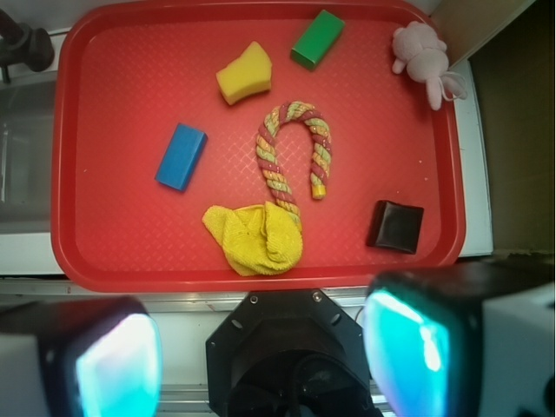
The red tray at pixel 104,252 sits 27.5 cm from the camera.
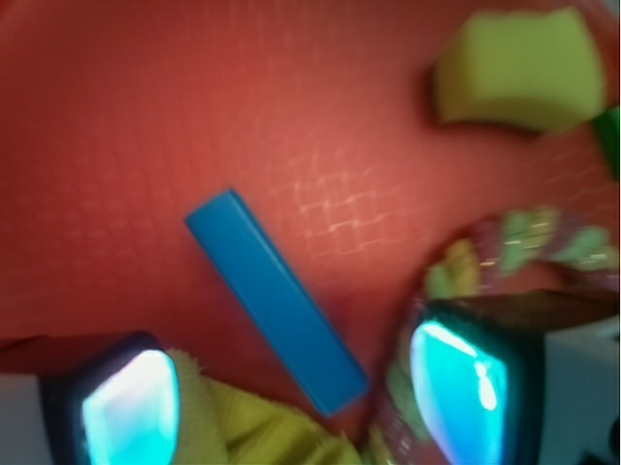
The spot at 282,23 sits 11.0 cm from the camera.
